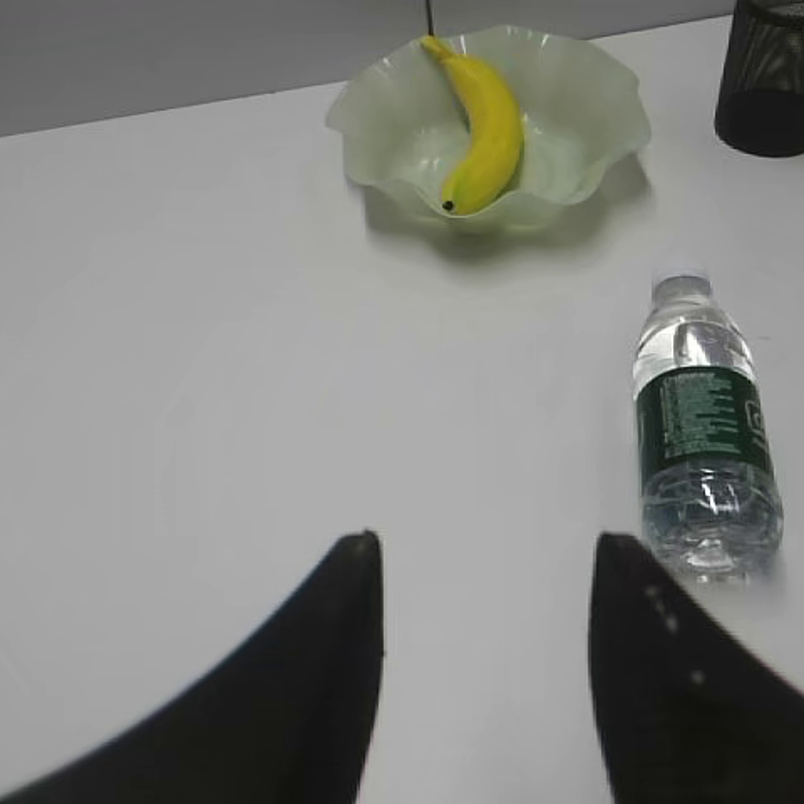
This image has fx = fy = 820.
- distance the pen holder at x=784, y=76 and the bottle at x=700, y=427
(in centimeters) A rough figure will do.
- 30 cm
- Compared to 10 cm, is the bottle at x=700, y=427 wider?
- No
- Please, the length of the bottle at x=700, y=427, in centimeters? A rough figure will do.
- 16 cm
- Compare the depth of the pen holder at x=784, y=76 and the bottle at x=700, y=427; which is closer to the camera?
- The bottle
